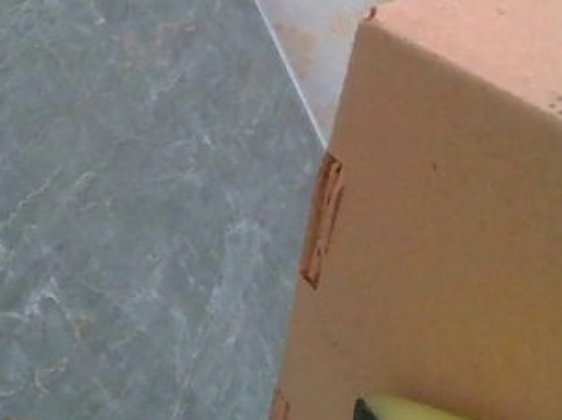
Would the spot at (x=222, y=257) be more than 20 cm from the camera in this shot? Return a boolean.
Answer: true
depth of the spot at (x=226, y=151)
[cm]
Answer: ~47.9 cm
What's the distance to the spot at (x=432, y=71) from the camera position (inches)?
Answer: ~3.3 in
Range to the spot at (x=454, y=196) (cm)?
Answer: ~8.5 cm
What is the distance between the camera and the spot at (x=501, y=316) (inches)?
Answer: ~3.4 in
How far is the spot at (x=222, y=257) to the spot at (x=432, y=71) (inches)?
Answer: ~14.0 in
